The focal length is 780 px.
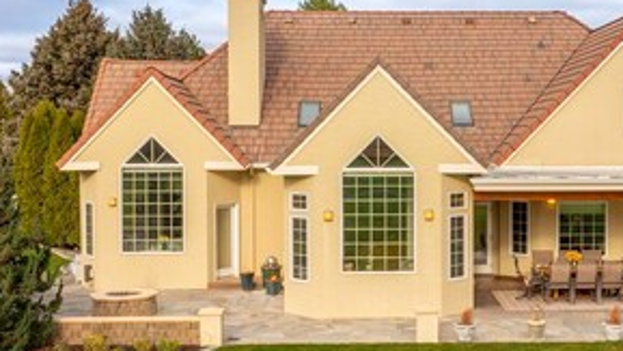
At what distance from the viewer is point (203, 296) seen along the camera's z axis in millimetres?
21561

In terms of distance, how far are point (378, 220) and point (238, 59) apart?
7838 millimetres

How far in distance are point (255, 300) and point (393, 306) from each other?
4.05 metres

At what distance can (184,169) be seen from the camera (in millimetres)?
22468

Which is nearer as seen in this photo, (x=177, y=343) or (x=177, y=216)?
(x=177, y=343)

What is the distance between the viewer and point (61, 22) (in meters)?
44.6

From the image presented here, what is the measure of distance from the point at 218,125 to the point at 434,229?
8091 millimetres

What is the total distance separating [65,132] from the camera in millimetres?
33045

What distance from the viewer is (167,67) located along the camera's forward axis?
1066 inches

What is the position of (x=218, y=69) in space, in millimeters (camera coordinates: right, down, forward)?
(-2861, -3360, 25599)

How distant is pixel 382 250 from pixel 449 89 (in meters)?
7.97

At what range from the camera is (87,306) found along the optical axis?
67.2 ft

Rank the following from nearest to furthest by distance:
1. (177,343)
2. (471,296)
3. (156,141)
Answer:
(177,343) → (471,296) → (156,141)

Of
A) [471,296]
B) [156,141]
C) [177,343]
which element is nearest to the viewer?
[177,343]

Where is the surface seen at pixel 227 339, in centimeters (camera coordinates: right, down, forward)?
(-168, 338, 1666)

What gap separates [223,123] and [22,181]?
12.7m

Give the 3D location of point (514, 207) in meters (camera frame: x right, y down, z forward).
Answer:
(5.83, 0.93, 22.04)

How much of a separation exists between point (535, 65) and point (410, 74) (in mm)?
4103

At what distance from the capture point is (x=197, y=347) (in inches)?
629

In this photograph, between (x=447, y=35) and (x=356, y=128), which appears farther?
(x=447, y=35)

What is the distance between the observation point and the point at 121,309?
1792cm

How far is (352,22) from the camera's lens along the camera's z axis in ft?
87.9
